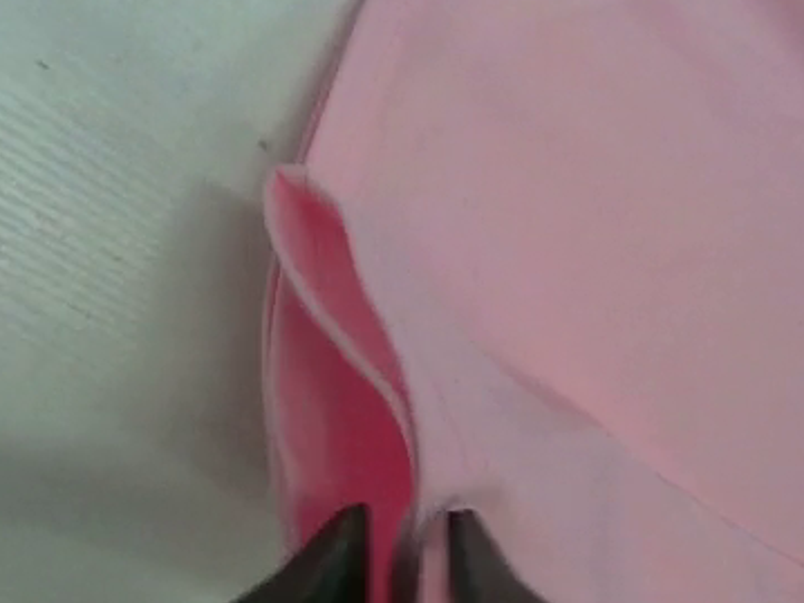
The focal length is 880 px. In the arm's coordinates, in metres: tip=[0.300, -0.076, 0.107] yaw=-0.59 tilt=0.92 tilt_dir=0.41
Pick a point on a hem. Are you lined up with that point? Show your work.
Hem: pixel (330, 357)
Where the gripper would land, going straight down: (271, 465)
Offset right in the image ≈ 0.011 m
Offset up in the image ≈ 0.024 m
Image right, in the arm's axes = (cos(yaw), sin(yaw)) = (cos(-0.59), sin(-0.59)) = (0.831, -0.556)
Image up, in the arm's axes = (-sin(yaw), cos(yaw)) = (0.556, 0.831)
Move = offset right × image right + offset up × image up = 0.011 × (0.831, -0.556) + 0.024 × (0.556, 0.831) = (0.022, 0.014) m
Target = tip + move = (0.300, -0.076) + (0.022, 0.014) = (0.322, -0.062) m
Length of the move = √(0.022² + 0.014²) = 0.026 m
Lined up (within 0.02 m)? 0.026 ≥ 0.02, so no
